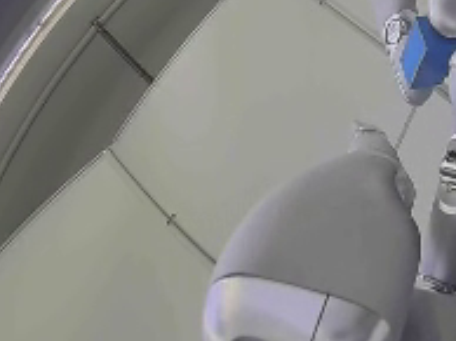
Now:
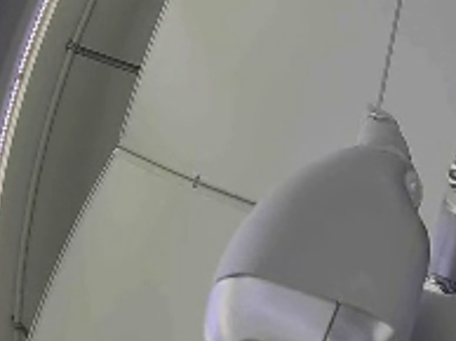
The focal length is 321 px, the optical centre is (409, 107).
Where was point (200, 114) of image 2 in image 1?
[194, 158]
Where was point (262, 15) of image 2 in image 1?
[275, 90]
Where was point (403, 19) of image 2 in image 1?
[407, 146]
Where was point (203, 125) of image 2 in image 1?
[193, 170]
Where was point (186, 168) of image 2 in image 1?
[167, 202]
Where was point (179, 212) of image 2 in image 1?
[149, 240]
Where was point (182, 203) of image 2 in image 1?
[154, 233]
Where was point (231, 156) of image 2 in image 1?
[212, 212]
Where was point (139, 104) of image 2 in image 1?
[141, 119]
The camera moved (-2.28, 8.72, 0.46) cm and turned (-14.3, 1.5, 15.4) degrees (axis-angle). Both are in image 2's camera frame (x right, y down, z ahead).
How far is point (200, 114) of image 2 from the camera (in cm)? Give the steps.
In image 1: (194, 158)
Lens distortion: too large to triangulate
Estimated depth ≈ 104.7 cm
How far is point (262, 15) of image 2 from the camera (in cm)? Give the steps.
In image 1: (275, 90)
Lens distortion: too large to triangulate
Estimated depth ≈ 113.0 cm
